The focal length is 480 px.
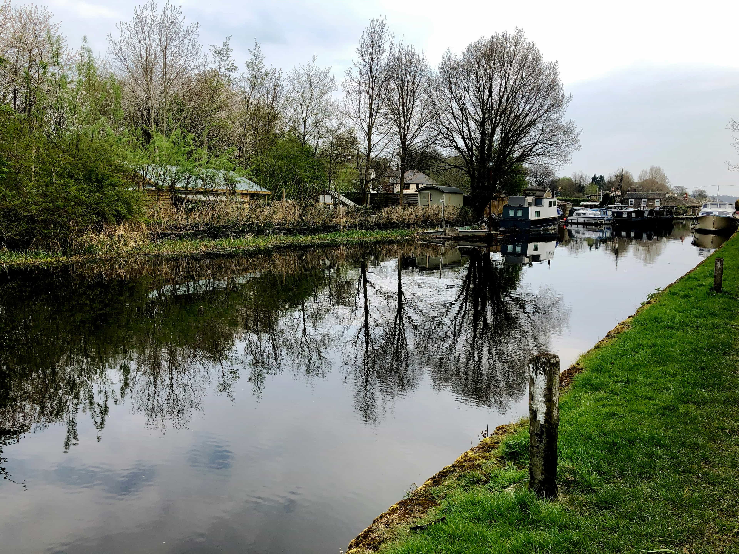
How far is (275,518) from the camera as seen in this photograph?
425 centimetres

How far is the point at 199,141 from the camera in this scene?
3650 centimetres

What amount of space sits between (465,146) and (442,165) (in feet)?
12.6

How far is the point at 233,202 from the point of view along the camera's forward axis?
2641 centimetres

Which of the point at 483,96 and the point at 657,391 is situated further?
the point at 483,96

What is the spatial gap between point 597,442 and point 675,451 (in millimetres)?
634

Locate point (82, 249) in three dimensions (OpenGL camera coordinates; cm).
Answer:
(-1174, 111, -1952)

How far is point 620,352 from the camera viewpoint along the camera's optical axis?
7.62 meters

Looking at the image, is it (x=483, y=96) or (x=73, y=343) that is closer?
(x=73, y=343)

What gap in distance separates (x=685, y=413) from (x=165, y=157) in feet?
78.7

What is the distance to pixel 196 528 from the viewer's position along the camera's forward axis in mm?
4133

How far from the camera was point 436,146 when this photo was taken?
132ft

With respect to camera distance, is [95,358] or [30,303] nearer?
[95,358]

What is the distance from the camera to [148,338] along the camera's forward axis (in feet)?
30.8

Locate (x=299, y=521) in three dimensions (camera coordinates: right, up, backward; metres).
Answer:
(-0.61, -2.17, -4.21)

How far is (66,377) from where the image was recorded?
289 inches

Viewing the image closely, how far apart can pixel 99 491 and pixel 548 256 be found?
82.0 feet

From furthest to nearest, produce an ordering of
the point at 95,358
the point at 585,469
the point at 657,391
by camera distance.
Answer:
1. the point at 95,358
2. the point at 657,391
3. the point at 585,469

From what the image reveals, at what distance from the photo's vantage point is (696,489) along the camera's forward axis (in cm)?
374

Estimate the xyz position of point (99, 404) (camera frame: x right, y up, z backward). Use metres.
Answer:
(-3.70, -1.74, -6.54)

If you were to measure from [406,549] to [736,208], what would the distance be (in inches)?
2660

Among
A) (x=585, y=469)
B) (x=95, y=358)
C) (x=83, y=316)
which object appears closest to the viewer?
(x=585, y=469)

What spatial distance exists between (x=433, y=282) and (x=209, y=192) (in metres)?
15.7
